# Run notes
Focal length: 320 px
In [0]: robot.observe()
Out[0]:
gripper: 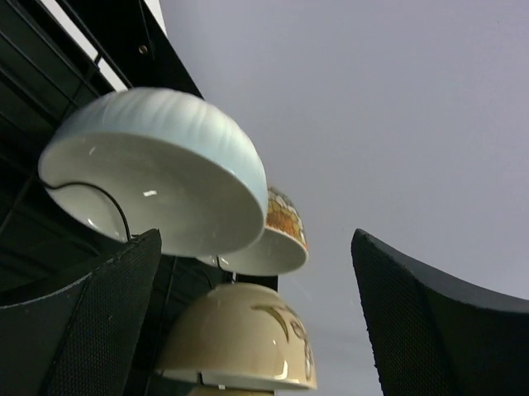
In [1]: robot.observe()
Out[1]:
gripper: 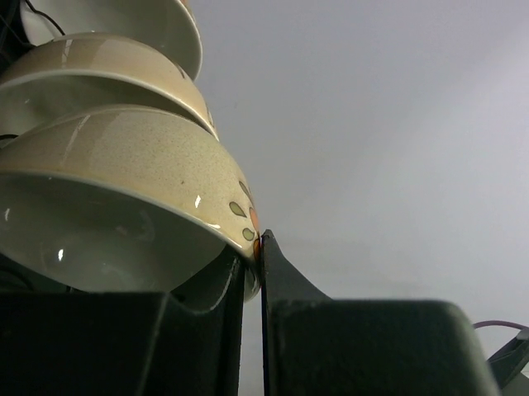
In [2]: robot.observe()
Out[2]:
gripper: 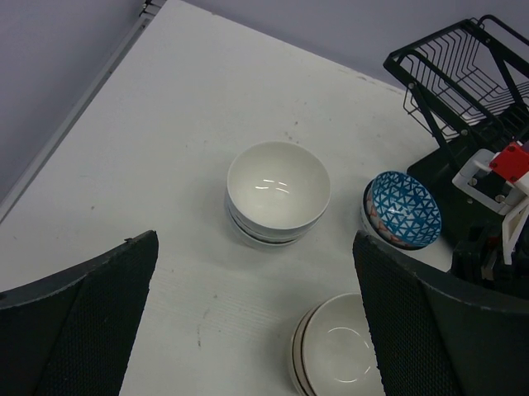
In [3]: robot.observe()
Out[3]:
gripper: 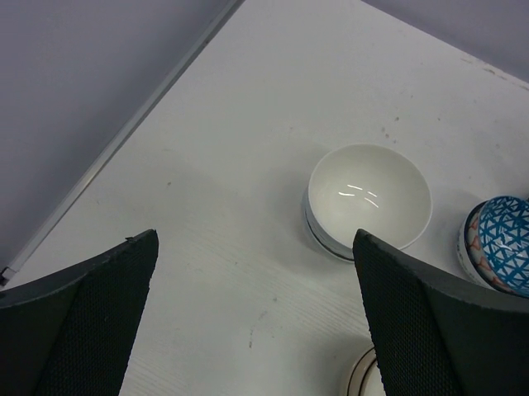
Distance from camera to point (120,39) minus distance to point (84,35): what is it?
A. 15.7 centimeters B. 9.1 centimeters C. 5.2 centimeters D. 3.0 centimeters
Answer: C. 5.2 centimeters
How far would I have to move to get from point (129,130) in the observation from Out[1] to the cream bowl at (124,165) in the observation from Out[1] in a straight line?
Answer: 1.7 centimeters.
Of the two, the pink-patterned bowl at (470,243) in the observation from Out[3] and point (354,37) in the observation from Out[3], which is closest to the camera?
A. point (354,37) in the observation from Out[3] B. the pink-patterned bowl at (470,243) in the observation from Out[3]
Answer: B. the pink-patterned bowl at (470,243) in the observation from Out[3]
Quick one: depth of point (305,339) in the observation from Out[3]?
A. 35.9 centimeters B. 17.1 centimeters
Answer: A. 35.9 centimeters
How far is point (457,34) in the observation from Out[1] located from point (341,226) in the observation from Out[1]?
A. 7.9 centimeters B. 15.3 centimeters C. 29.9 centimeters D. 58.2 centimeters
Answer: C. 29.9 centimeters
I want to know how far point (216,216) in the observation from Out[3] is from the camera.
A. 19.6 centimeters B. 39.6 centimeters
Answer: B. 39.6 centimeters
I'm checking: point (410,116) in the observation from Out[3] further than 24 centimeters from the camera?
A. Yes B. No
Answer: A. Yes
